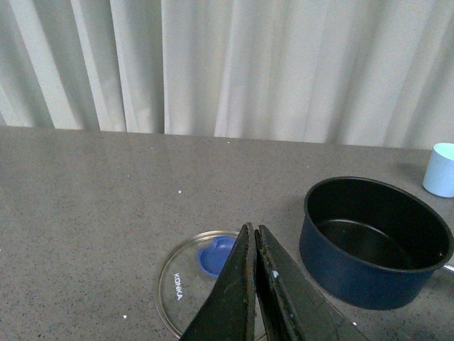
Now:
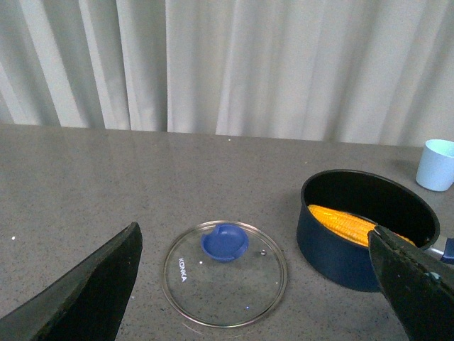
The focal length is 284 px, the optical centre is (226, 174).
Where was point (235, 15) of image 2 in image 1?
[234, 13]
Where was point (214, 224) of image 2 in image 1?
[212, 236]
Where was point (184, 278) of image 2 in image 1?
[179, 296]
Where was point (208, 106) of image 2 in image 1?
[207, 107]
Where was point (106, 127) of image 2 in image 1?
[101, 129]
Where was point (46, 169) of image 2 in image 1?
[37, 174]
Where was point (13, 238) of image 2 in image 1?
[0, 250]
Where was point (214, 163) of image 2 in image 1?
[213, 168]
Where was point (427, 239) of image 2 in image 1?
[440, 254]
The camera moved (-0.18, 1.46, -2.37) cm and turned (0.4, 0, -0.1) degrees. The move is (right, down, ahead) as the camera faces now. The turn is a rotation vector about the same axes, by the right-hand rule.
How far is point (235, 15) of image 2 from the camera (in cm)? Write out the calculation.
Match in image 1: (234, 13)
Lens distortion: small
With the camera's turn undone = (234, 13) rotated by (-0.4, 0, 0.1) degrees = (234, 16)
Disparity in x = 234 - 235 = -1 px, too small to triangulate
Depth by eye ≈ 57.8 cm
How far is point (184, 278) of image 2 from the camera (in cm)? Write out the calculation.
Match in image 1: (179, 296)
Lens distortion: small
With the camera's turn undone = (179, 296) rotated by (-0.4, 0, 0.1) degrees = (179, 298)
Disparity in y = 298 - 278 = 20 px
Pixels from centre = 298 - 174 = 124 px
Depth = (focal length × move down - pixels from centre × move ahead) / disparity = (284 × 1.46 - 124 × (-2.37)) / 20 = (414.64 - (-293.88)) / 20 = 708.52 / 20 = 35.4 cm
